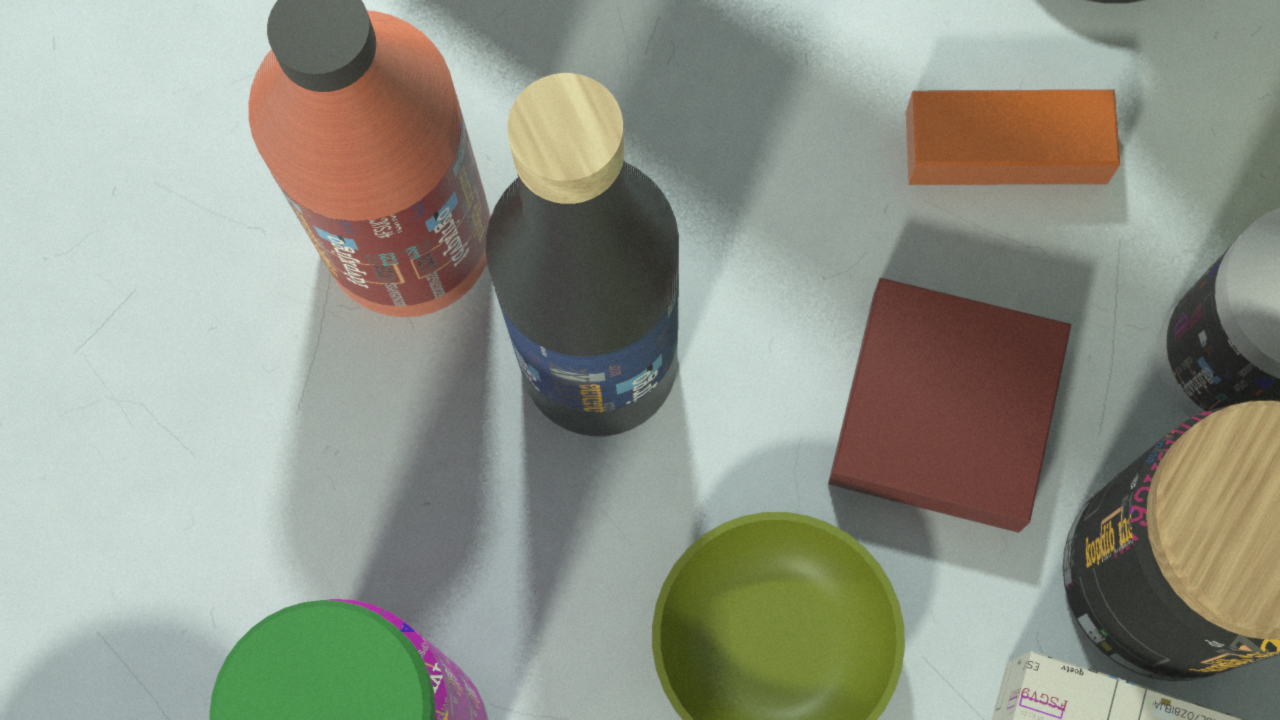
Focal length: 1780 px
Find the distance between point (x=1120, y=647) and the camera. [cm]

62.3

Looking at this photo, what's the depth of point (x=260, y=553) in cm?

66.6

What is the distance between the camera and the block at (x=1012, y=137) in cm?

68.0

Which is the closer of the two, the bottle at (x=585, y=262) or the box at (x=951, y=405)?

bottle

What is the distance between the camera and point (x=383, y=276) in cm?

64.0

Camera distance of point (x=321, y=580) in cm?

66.3

